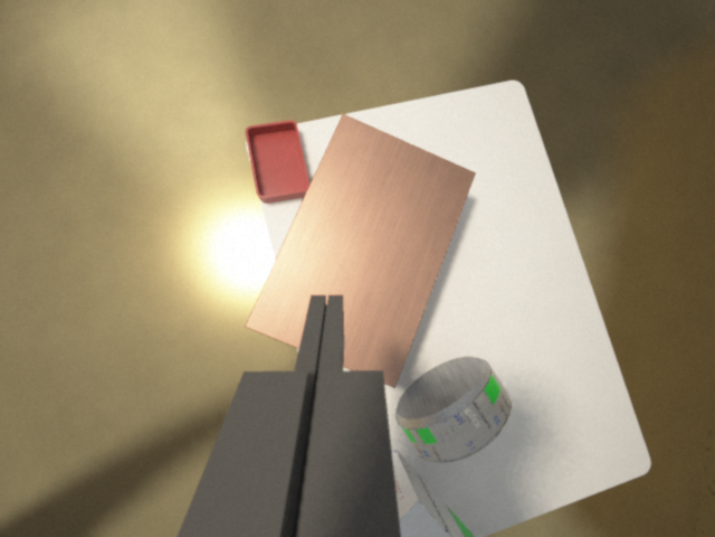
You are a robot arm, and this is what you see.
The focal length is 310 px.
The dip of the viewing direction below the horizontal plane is 82°.
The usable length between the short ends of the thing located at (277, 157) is 6.5 centimeters.
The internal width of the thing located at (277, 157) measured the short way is 4.3 centimeters.
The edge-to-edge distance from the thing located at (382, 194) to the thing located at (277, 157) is 0.7 centimeters.
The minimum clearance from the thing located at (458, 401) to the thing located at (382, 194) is 1.9 centimeters.
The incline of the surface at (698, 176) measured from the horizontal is 0°.
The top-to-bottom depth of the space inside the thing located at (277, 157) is 1.3 centimeters.
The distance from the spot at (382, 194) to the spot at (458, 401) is 16.2 centimeters.
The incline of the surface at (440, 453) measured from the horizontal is 43°.
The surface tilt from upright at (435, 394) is 0°.
